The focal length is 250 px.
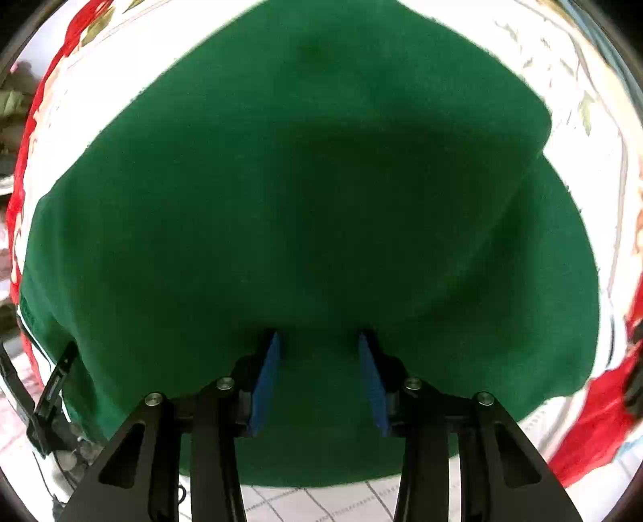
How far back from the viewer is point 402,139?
0.303 feet

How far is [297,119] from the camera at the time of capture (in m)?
0.09

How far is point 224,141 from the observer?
94 mm

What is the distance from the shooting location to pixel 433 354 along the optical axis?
11.2cm

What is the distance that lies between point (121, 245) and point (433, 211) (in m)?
0.16

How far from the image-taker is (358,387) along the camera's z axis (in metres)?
0.12

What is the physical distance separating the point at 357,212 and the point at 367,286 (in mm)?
32

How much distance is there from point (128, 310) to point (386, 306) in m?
0.14

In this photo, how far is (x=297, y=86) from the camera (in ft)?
0.29

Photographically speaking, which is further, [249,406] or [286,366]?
[286,366]

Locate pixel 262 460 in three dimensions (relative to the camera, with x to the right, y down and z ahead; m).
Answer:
(-0.042, 0.132, 0.129)

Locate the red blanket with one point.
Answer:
[595, 434]

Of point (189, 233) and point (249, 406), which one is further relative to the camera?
point (189, 233)

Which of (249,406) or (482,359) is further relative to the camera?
(482,359)

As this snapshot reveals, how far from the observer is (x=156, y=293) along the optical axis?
109mm

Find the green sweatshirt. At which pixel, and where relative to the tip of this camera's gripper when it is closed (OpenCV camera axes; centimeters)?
[322, 161], offset (-0.1, -8.3, -3.4)

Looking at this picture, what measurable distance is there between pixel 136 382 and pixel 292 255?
14.5 cm

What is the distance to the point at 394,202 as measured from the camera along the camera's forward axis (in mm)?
98

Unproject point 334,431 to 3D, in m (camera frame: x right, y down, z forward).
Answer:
(0.008, 0.094, 0.122)
